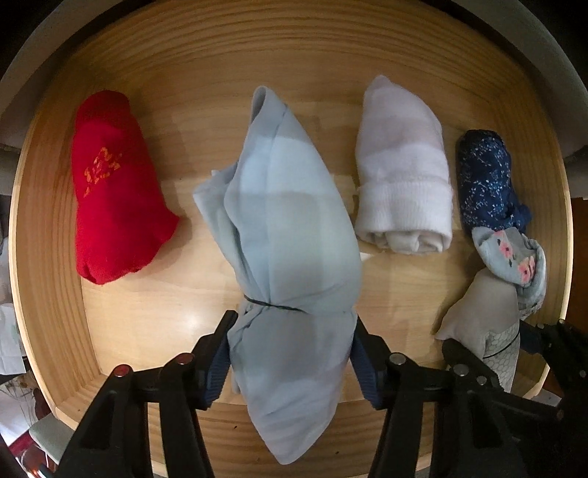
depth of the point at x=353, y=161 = 13 cm
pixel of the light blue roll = x=286, y=221
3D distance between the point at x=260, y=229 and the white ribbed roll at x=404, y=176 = 6 cm
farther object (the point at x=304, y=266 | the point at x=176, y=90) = The point at x=176, y=90
